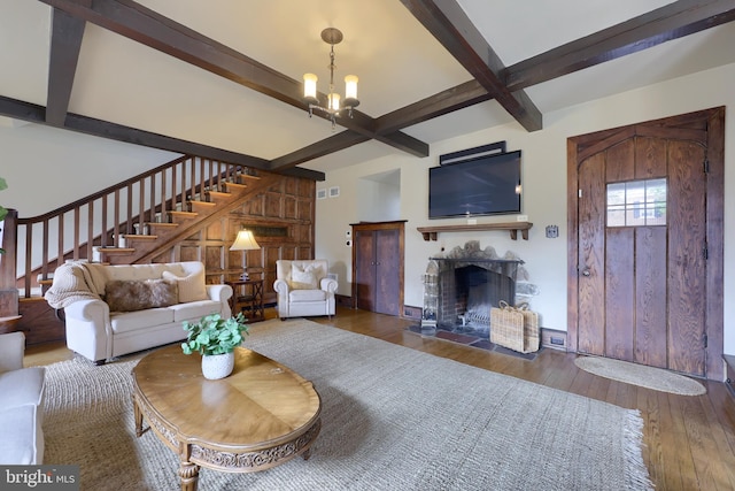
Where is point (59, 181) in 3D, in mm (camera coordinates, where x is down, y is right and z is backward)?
(-977, -4684, -4582)

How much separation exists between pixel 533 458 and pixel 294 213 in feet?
18.6

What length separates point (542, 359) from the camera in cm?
323

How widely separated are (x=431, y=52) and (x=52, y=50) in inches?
116

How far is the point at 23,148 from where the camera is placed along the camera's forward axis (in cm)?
425

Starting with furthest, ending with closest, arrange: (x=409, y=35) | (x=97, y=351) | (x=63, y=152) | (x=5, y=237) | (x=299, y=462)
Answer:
(x=63, y=152), (x=5, y=237), (x=97, y=351), (x=409, y=35), (x=299, y=462)

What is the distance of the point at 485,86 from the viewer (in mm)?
2732

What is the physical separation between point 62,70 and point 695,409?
18.7ft

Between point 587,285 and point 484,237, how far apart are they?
130cm

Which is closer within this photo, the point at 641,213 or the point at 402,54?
the point at 402,54

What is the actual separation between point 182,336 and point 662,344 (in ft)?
16.8

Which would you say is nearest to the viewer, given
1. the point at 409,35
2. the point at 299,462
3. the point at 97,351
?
the point at 299,462

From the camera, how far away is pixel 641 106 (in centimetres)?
312

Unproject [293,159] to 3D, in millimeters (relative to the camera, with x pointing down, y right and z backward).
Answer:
(-1488, -1280, -5211)

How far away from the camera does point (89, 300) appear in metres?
2.84

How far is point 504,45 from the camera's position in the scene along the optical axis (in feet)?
8.15

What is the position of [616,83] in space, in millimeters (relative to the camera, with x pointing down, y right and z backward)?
(-1624, 2494, -3025)

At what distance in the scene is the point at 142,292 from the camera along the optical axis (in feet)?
11.2

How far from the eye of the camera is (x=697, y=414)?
2156 mm

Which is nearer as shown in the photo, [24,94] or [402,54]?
[402,54]

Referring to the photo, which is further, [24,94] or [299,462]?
[24,94]

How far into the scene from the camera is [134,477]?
1.50m

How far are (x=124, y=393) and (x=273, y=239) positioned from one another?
395 centimetres
